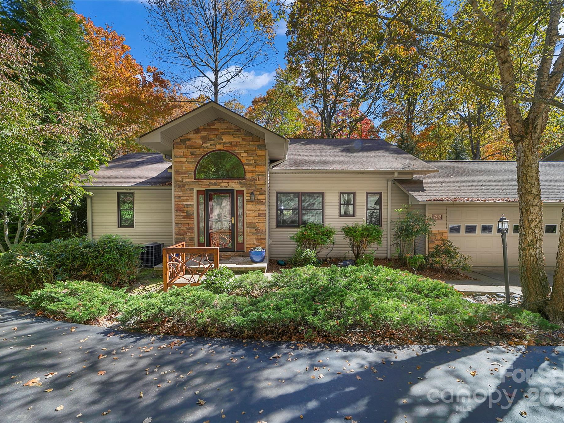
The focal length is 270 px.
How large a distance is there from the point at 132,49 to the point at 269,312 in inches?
719

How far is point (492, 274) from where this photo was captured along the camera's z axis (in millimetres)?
7842

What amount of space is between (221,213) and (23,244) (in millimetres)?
4634

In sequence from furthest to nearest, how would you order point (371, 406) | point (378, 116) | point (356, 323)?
1. point (378, 116)
2. point (356, 323)
3. point (371, 406)

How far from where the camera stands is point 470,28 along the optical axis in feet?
16.5

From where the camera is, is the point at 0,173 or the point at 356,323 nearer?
the point at 356,323

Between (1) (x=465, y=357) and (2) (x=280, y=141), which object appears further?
(2) (x=280, y=141)

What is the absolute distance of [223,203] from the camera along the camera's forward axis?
322 inches

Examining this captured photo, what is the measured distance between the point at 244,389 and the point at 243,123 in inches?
258

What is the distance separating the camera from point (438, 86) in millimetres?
6660

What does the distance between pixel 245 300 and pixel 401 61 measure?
666 cm

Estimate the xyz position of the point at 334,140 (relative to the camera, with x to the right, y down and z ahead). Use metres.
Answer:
(2.43, -3.25, 12.14)

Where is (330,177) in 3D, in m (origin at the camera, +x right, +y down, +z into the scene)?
(1.69, -1.21, 9.27)

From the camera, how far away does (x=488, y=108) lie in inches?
623

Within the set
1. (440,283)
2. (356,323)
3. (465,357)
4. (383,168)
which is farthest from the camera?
(383,168)

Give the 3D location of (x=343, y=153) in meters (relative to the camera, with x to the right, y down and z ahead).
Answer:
(2.45, -2.32, 10.52)

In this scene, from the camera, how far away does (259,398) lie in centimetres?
257

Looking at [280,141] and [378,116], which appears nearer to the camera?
[280,141]

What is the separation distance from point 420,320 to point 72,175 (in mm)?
7876

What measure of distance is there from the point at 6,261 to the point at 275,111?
15929 millimetres

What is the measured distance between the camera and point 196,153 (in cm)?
797

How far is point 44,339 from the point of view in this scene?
12.3 ft

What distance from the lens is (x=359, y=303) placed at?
414cm
